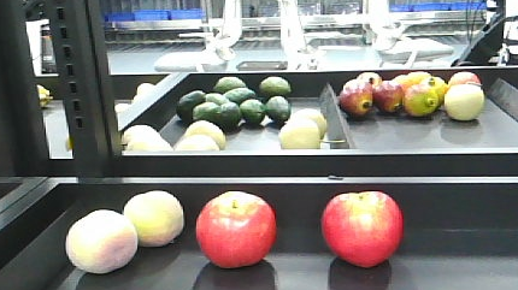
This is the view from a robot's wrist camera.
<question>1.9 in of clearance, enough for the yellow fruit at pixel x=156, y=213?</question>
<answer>No</answer>
